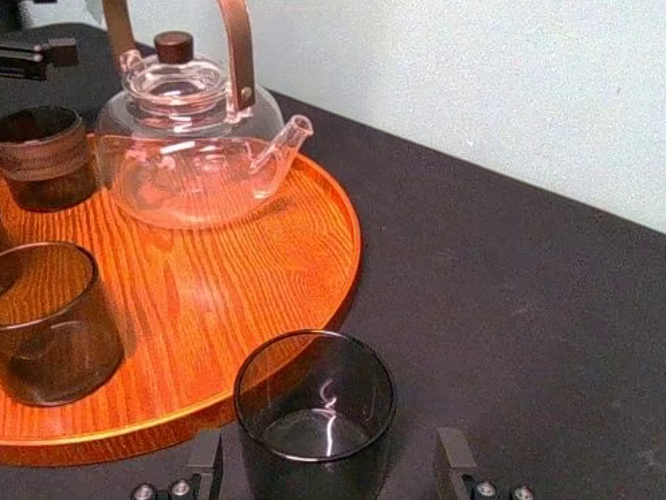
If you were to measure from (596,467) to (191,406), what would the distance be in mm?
194

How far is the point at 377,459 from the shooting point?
20.3cm

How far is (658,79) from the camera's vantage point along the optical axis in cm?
37.7

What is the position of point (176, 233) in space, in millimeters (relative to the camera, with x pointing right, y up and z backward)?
(-116, 12, -388)

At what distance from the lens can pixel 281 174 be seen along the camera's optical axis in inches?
14.69

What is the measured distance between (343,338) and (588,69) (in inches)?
11.84

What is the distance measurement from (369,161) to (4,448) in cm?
36.0

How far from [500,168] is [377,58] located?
0.157 meters

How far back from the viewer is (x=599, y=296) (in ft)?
1.130

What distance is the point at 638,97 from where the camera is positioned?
0.389 m

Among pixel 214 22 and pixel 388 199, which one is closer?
pixel 388 199

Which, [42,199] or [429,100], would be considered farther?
[429,100]

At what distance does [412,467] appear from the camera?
0.802ft

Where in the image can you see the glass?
(314,420)

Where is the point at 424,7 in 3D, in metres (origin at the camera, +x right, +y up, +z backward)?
(0.077, 0.205, -0.465)

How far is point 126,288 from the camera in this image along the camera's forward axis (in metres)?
0.339

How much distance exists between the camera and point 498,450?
0.828ft
